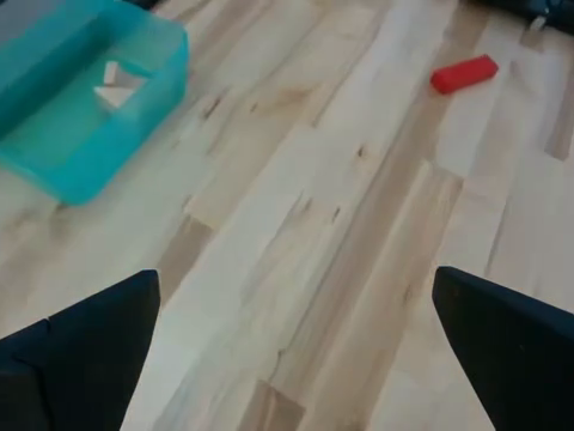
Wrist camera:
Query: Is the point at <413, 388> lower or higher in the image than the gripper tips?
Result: Lower.
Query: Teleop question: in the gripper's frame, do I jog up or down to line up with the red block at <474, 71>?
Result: Up.
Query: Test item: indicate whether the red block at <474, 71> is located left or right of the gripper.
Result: Right.
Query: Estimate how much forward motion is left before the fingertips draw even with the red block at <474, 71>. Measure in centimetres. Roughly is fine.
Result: 37 cm.
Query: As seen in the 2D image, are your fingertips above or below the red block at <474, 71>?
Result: Below.
